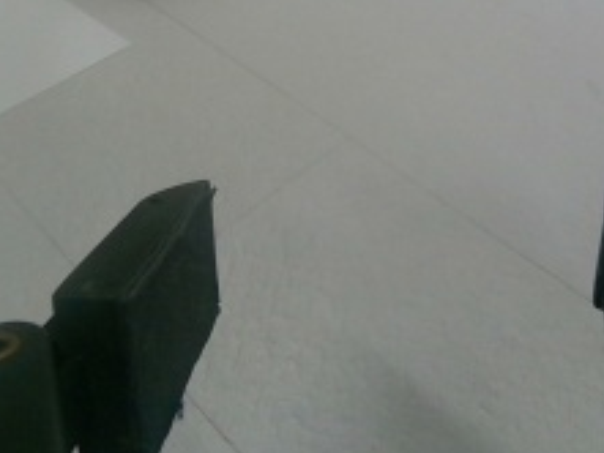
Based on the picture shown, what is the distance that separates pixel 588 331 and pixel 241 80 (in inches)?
5.71

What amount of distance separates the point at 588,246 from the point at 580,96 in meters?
0.070

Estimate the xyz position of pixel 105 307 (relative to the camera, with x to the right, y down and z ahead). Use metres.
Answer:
(-0.021, 0.009, 0.067)

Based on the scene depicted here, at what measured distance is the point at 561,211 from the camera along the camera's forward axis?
0.178 m

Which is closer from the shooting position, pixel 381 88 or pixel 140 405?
pixel 140 405

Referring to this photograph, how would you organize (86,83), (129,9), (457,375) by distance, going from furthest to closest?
(129,9) → (86,83) → (457,375)

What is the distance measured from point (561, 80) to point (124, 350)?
201 millimetres

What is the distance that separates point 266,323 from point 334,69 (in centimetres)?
10.8

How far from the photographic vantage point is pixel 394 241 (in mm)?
174

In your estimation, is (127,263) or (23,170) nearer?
(127,263)

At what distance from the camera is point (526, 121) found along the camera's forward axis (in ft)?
0.664

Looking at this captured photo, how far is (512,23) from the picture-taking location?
239 millimetres

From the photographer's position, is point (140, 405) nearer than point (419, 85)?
Yes

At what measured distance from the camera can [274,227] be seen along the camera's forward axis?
0.586 ft

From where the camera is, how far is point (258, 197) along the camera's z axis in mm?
186

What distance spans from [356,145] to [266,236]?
46 mm

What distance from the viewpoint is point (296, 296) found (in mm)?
164

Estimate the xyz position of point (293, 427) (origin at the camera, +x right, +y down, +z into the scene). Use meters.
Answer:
(-0.002, 0.047, 0.143)

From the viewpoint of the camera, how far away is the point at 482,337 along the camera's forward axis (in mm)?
154

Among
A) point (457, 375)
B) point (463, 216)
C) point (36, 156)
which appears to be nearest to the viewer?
point (457, 375)

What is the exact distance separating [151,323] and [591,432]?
0.114 metres

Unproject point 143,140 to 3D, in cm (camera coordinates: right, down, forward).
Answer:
(-5.3, -2.9, 20.3)

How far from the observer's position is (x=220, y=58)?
0.230 metres
